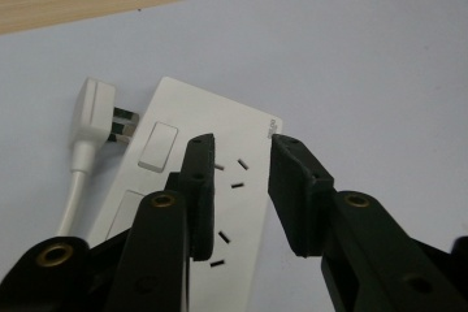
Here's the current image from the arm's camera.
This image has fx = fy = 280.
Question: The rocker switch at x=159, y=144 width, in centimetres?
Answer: 1.4 centimetres.

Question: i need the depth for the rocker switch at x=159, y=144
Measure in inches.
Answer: 6.4 inches.

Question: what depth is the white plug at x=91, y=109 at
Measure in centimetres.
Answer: 15.2 centimetres.

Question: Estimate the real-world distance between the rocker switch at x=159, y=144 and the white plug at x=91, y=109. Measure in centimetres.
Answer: 4.0 centimetres.

